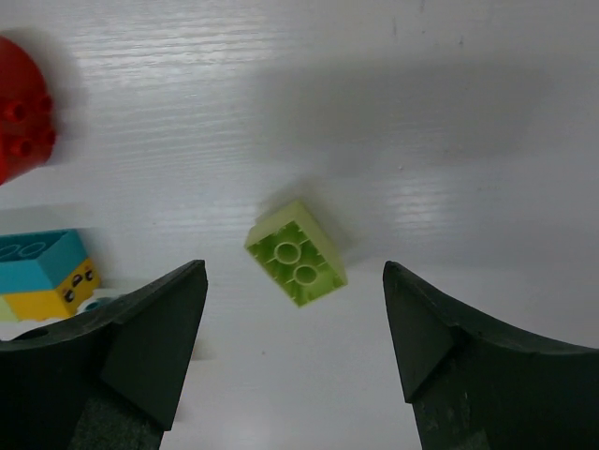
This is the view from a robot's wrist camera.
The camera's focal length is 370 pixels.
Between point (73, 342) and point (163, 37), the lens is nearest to point (73, 342).
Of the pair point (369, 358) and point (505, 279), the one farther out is point (369, 358).
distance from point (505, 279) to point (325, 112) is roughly 14.0 centimetres
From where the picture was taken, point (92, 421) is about 7.2 centimetres away.
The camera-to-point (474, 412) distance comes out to 6.9 centimetres.
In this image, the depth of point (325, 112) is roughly 16.9 centimetres.
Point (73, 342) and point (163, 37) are 13.7 centimetres apart.
